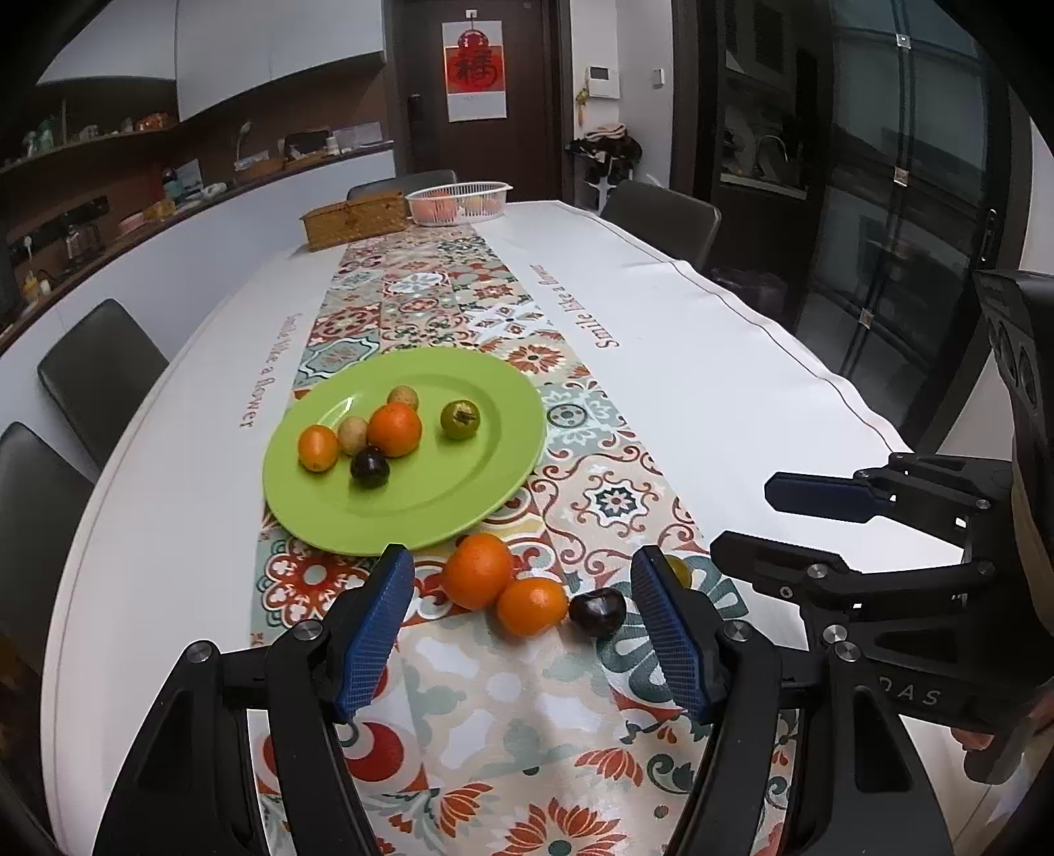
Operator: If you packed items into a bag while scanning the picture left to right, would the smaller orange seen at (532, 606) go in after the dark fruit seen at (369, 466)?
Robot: yes
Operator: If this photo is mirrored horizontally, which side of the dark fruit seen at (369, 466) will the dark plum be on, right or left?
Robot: left
